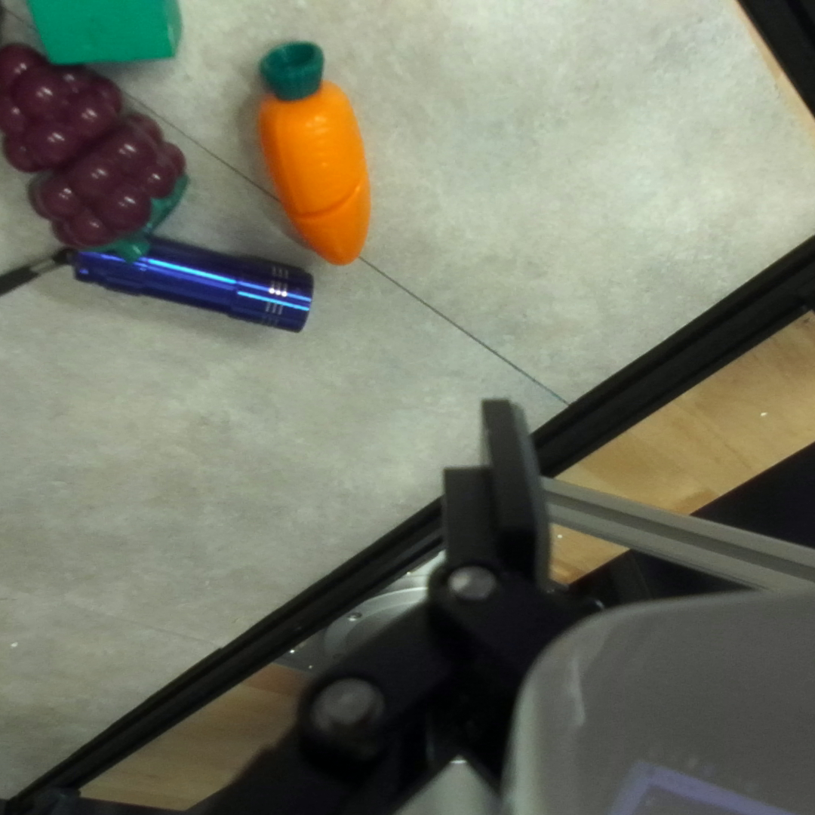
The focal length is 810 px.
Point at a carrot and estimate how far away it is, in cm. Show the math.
Location: (312, 143)
Endpoints: (283, 45), (346, 262)
Apparent size = √((346 - 283)² + (262 - 45)²) = 226 px
True size ≈ 7.8 cm
Distance from the camera = focal length × true size / apparent size = 810 × 7.8 / 226 = 28.0 cm
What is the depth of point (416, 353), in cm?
38.2
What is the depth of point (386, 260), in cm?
34.0
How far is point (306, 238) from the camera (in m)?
0.298
